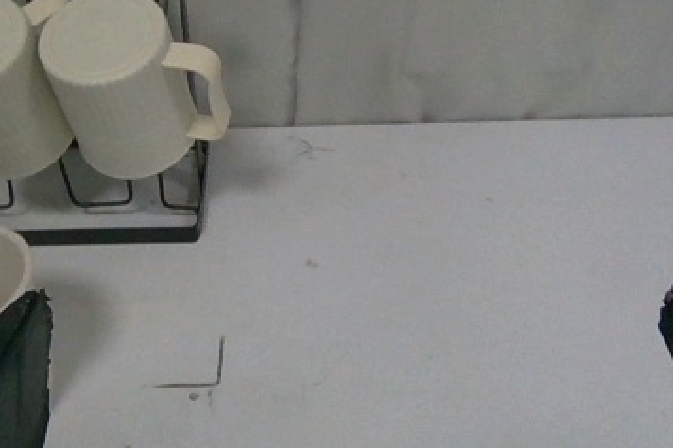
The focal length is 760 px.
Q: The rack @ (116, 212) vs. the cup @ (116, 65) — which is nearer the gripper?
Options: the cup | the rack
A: the cup
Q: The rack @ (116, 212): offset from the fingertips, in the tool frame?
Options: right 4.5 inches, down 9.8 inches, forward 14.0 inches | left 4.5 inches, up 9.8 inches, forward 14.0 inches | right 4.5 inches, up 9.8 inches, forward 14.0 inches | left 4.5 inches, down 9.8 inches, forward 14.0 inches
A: left 4.5 inches, down 9.8 inches, forward 14.0 inches
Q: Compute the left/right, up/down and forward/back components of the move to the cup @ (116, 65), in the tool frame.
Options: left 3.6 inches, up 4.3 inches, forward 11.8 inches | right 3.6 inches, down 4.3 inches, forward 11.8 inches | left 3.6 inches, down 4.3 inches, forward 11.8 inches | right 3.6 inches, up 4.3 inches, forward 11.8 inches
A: left 3.6 inches, down 4.3 inches, forward 11.8 inches
